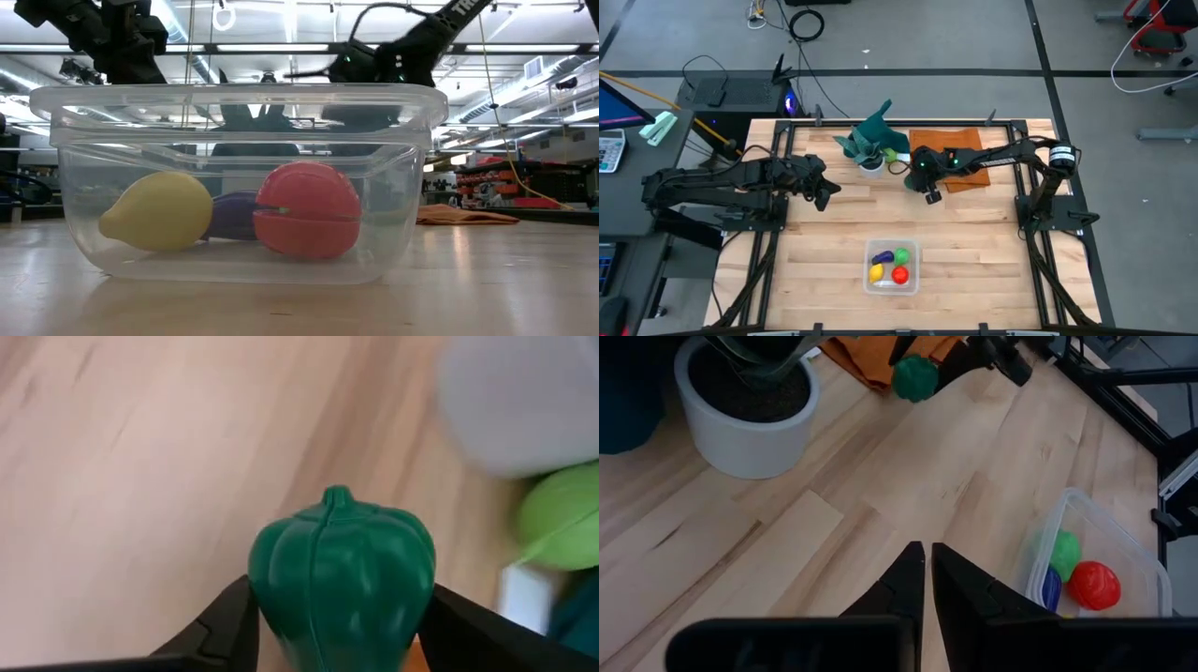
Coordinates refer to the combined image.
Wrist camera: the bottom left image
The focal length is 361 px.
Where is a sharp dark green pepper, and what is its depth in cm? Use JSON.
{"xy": [340, 592], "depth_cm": 8.1}
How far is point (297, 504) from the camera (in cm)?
16.3
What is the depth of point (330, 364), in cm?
17.8
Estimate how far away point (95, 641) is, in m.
0.131
